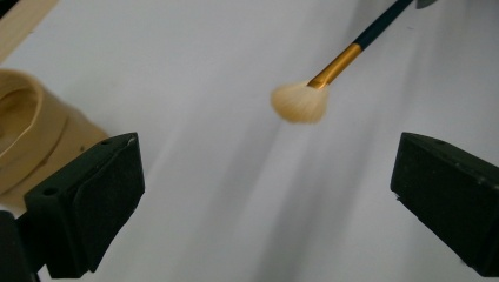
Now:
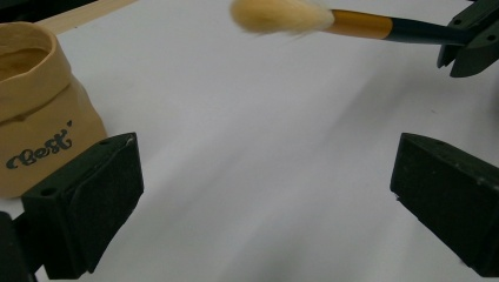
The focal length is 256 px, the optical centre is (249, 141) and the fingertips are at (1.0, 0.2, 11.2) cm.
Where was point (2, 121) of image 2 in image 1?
[29, 173]
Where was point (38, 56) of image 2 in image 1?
[23, 96]
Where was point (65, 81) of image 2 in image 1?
[63, 117]
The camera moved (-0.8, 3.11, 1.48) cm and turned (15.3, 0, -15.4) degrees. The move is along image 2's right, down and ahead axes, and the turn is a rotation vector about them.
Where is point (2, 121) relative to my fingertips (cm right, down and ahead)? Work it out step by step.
Same point in image 1: (29, 173)
Lens distortion: small
Corrected for the turn = (29, 173) rotated by (-15.3, 0, 15.4) degrees = (10, 181)
Shift in y = 181 − 121 = 60 px
Pixels from centre = 181 − 141 = 40 px
Depth = (focal length × move down − pixels from centre × move ahead) / shift = (256 × 3.11 − 40 × 1.48) / 60 = (796.16 − 59.2) / 60 = 736.96 / 60 = 12.3 cm
Right of the camera = (x − centre x) × depth / focal length = (2 − 249) × 12.3 / 256 = -11.9 cm
Down from the camera = (y − centre y) × depth / focal length = (121 − 141) × 12.3 / 256 = -1.0 cm
Offset = (right, down, depth) − fingertips = (-11.9, -1.0, 12.3) − (1.0, 0.2, 11.2) = (-12.9, -1.2, 1.1) cm
Is that point where the fingertips would close? no
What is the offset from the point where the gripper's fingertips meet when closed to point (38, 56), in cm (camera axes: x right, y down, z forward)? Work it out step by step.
Same point in image 1: (23, 96)
Lens distortion: small
Corrected for the turn = (23, 96) rotated by (-15.3, 0, 15.4) degrees = (42, 108)
Shift in y = 108 − 56 = 52 px
Pixels from centre = 108 − 141 = -33 px
Depth = (focal length × move down − pixels from centre × move ahead) / shift = (256 × 3.11 − (-33) × 1.48) / 52 = (796.16 − (-48.84)) / 52 = 845 / 52 = 16.2 cm
Right of the camera = (x − centre x) × depth / focal length = (38 − 249) × 16.2 / 256 = -13.4 cm
Down from the camera = (y − centre y) × depth / focal length = (56 − 141) × 16.2 / 256 = -5.4 cm
Offset = (right, down, depth) − fingertips = (-13.4, -5.4, 16.2) − (1.0, 0.2, 11.2) = (-14.4, -5.6, 5.0) cm
Is that point where the fingertips would close? no
